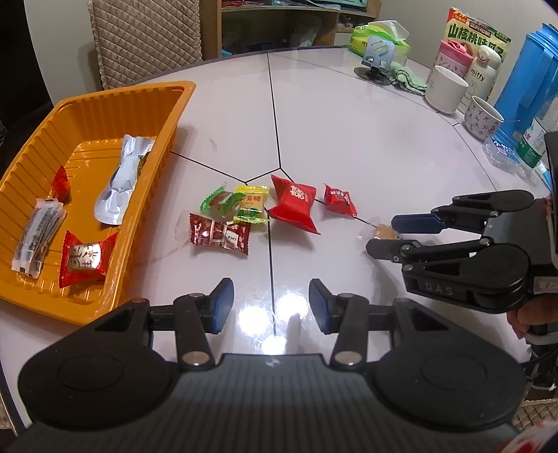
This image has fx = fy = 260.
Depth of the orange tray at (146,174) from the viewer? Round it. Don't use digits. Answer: eighteen centimetres
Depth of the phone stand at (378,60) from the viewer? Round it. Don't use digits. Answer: forty-three centimetres
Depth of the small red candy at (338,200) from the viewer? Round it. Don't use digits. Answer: twenty-four centimetres
